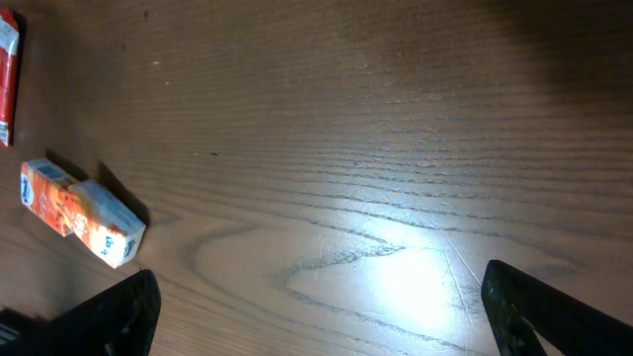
<question>how far away is the spot at pixel (240,133) from the camera in this shot
A rough figure will do.</question>
<answer>23 cm.</answer>
<question>What's the range from the camera to the spot at pixel (220,93)? A rough figure will do.</question>
<answer>23 cm.</answer>
<question>Estimate the distance from the camera to the spot at pixel (361,66). A rough figure will do.</question>
<answer>18 cm.</answer>
